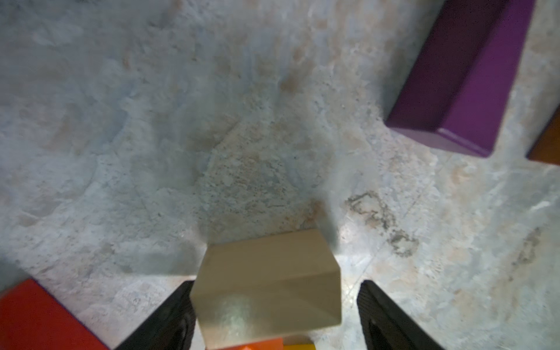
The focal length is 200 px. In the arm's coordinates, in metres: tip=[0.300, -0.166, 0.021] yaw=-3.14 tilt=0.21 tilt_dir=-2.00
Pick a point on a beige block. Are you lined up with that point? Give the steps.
Beige block: pixel (269, 285)
Going straight down, the gripper lands at: (276, 289)
Offset right in the picture: about -0.003 m
Offset up in the picture: about 0.017 m
Picture right, in the arm's axes = (cos(yaw), sin(yaw)) = (cos(-3.14), sin(-3.14)) = (-1.000, -0.002)
Picture up, in the arm's axes = (-sin(yaw), cos(yaw)) = (0.002, -1.000)
Move = offset right * picture right + offset up * picture up = -0.003 * (-1.000, -0.002) + 0.017 * (0.002, -1.000) = (0.003, -0.017) m
Goal = tip + move = (0.300, -0.166) + (0.003, -0.017) = (0.303, -0.183) m
Distance to move = sqrt(0.003^2 + (-0.017)^2) = 0.017 m
Lined up (within 0.02 m)? 0.017 < 0.02, so yes
